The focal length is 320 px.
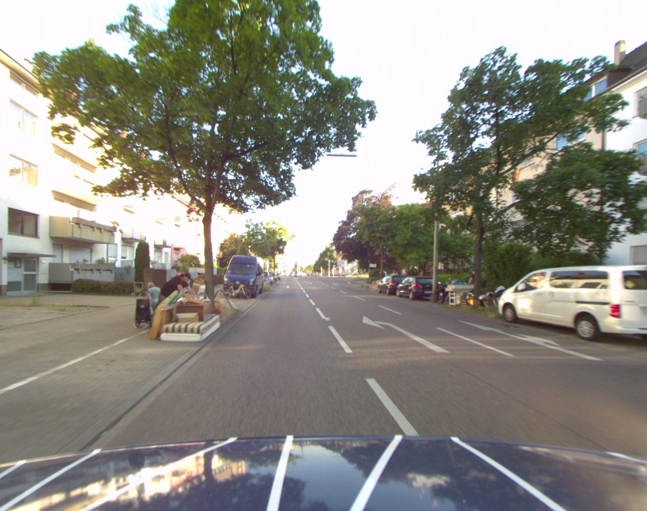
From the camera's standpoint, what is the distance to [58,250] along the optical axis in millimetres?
18187

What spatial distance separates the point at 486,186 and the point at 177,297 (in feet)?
38.5

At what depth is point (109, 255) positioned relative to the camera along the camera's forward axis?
23788 millimetres

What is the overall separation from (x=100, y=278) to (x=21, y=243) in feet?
17.0

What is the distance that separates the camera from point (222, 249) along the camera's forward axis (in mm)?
63972

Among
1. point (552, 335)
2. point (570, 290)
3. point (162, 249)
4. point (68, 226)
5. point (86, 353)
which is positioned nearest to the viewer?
point (86, 353)

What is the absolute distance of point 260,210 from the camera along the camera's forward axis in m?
12.7

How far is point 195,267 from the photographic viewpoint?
3687 centimetres

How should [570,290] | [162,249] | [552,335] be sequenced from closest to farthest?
[570,290] < [552,335] < [162,249]

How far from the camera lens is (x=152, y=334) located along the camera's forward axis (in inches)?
260

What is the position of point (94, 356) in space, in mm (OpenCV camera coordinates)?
(-4439, 1947, 5647)

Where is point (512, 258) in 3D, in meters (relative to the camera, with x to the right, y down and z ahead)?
(9.52, 0.20, 17.59)

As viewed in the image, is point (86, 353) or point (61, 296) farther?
point (61, 296)

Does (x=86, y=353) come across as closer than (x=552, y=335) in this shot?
Yes

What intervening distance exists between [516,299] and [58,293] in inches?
858

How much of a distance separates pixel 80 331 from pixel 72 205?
54.3ft

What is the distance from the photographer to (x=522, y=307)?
1055 centimetres

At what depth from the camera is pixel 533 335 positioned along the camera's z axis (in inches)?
388

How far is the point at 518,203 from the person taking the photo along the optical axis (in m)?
11.1

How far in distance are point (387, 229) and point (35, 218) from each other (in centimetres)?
2443

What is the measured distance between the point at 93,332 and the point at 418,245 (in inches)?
965

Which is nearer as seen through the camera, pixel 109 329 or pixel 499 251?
pixel 109 329

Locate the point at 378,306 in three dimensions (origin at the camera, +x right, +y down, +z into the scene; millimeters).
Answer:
(2578, 2532, 16022)
